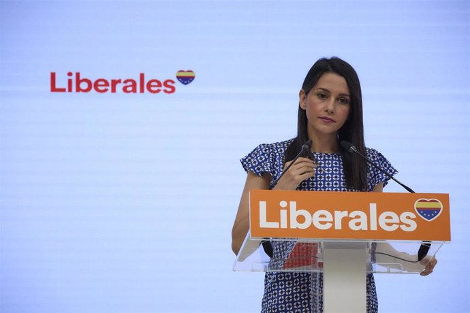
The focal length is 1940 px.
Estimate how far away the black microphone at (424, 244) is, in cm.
562.0
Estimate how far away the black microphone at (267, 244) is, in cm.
563.4
